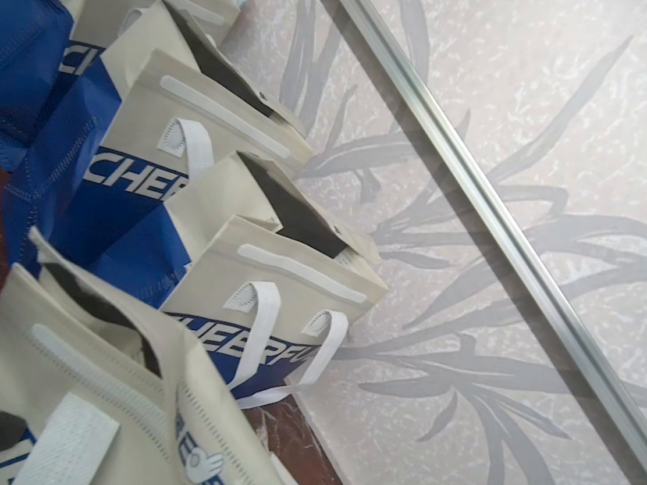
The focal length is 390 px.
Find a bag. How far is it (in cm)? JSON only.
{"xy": [241, 259], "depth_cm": 26.5}
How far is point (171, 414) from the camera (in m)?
0.15
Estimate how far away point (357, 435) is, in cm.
64.3
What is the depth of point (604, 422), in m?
0.50
